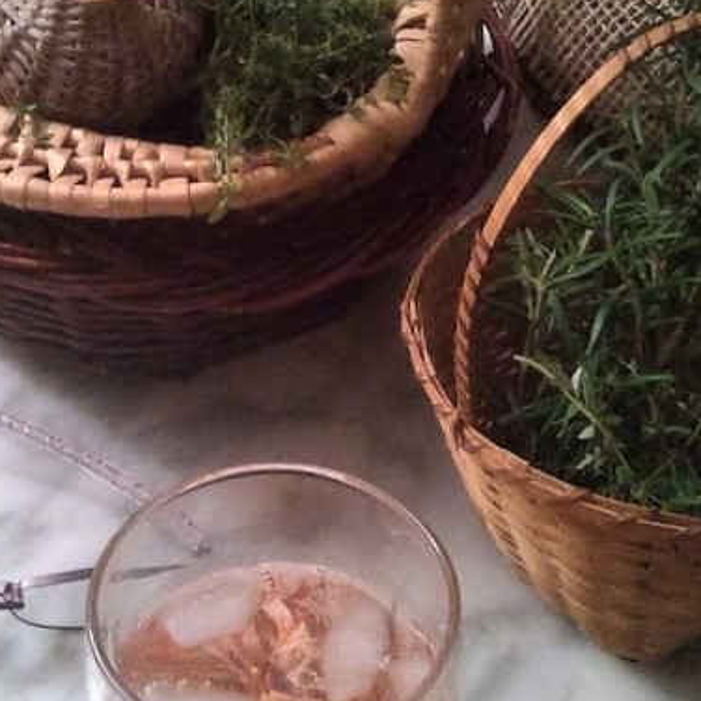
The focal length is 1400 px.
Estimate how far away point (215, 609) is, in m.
0.47
